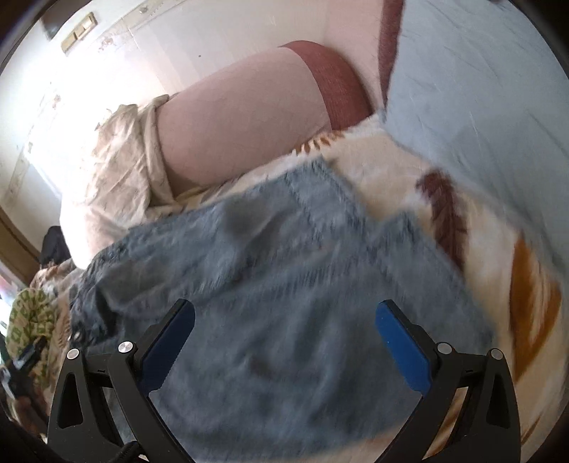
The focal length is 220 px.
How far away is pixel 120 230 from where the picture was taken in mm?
348

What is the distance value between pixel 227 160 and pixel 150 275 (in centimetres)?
25.6

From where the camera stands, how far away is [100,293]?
0.728ft

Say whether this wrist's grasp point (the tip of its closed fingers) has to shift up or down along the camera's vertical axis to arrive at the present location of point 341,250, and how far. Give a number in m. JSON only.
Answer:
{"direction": "up", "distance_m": 0.025}

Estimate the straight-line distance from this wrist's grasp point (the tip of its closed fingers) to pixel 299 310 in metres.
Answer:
0.064

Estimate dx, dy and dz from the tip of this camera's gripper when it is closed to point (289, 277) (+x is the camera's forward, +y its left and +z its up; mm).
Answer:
(80, -5, -2)

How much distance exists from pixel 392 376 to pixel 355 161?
11.24 inches

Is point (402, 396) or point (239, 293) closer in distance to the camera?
point (402, 396)

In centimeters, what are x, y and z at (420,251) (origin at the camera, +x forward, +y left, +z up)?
(16.7, -12.2, -1.2)

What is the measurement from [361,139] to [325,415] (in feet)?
1.276

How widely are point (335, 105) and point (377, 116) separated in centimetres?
9.1

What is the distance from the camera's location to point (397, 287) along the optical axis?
6.28 inches

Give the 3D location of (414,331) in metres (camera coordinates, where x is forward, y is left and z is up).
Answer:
(0.072, -0.054, -0.038)

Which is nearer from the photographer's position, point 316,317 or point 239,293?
point 316,317

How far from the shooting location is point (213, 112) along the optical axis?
35.9cm

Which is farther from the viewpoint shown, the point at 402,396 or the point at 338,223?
the point at 338,223

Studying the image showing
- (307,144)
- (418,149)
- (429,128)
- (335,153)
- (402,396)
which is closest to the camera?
(402,396)

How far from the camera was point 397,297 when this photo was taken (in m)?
0.155

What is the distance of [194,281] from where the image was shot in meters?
0.239

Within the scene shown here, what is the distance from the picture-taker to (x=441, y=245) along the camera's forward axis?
0.177 meters

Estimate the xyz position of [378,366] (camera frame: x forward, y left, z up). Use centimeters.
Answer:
(12.8, -6.9, -9.3)

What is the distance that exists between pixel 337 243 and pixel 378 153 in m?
0.189

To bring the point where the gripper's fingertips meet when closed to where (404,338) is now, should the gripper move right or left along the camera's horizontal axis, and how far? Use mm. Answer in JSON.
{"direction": "right", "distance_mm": 49}

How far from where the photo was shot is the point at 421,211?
0.209 meters

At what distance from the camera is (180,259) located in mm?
273

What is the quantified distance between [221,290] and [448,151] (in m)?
0.338

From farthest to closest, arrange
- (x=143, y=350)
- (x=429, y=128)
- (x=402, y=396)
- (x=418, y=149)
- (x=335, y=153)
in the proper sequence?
(x=335, y=153), (x=418, y=149), (x=429, y=128), (x=402, y=396), (x=143, y=350)
